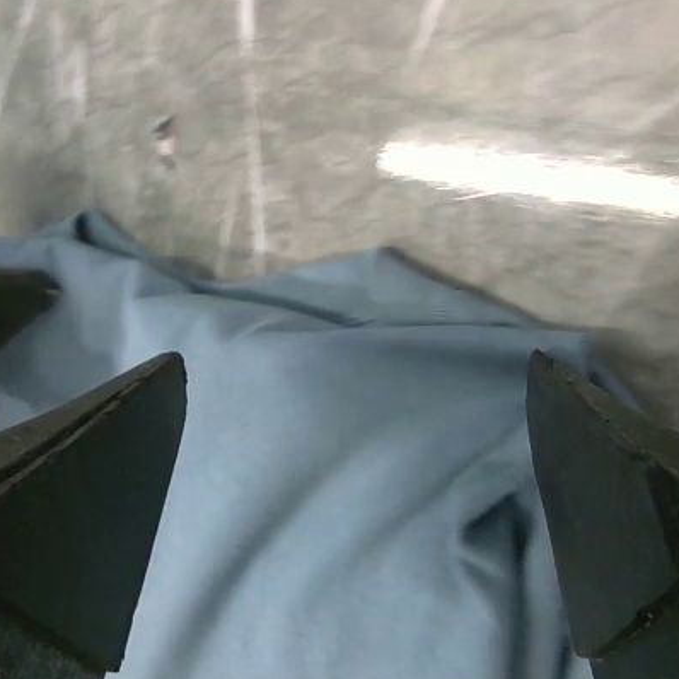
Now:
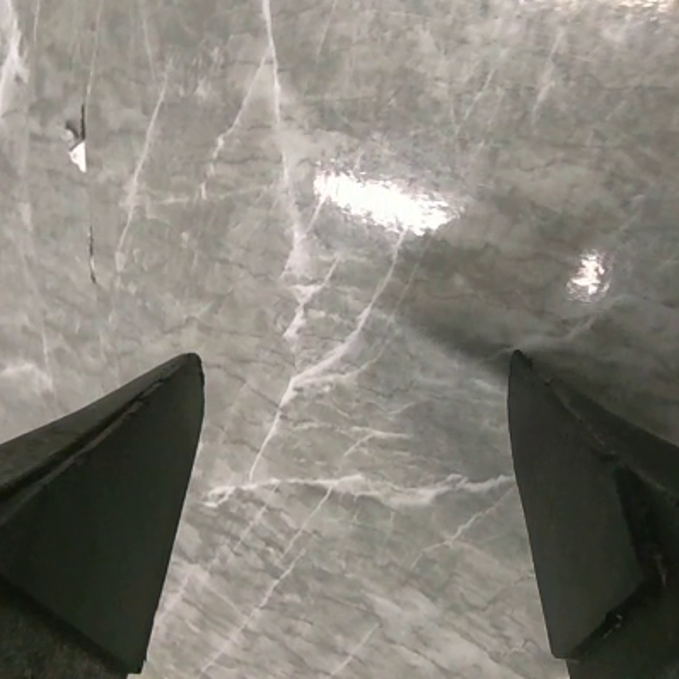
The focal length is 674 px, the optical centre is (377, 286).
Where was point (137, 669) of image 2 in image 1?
on the gripper
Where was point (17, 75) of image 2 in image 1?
hidden
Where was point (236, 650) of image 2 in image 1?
out of view
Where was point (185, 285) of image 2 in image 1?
out of view
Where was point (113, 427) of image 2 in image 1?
on the gripper
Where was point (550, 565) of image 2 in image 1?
on the gripper
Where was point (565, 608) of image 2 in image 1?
on the gripper
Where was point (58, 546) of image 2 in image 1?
on the gripper
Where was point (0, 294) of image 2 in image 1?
hidden
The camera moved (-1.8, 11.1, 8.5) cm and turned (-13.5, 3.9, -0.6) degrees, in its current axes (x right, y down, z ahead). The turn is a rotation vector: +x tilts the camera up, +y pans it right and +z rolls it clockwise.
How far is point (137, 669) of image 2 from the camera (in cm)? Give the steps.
In image 1: it moves with the camera, so can't triangulate
Depth ≈ 11.0 cm
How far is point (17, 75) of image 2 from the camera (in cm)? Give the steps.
In image 1: hidden, so can't triangulate
Depth ≈ 22.2 cm
